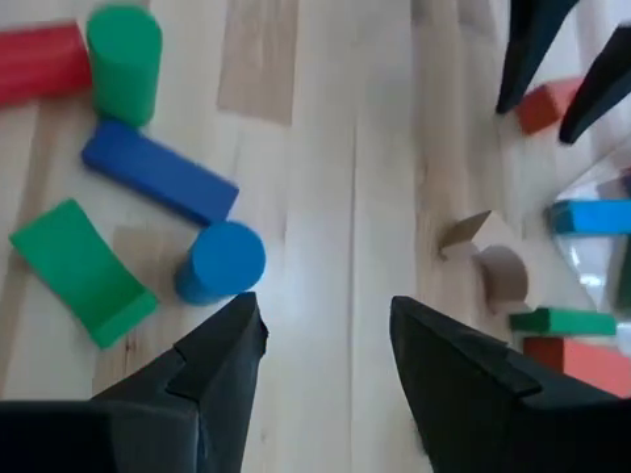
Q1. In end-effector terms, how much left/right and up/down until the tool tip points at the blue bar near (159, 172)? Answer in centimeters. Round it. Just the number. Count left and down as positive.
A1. [7, -1]

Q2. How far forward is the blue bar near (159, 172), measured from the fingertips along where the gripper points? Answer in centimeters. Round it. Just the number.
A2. 11

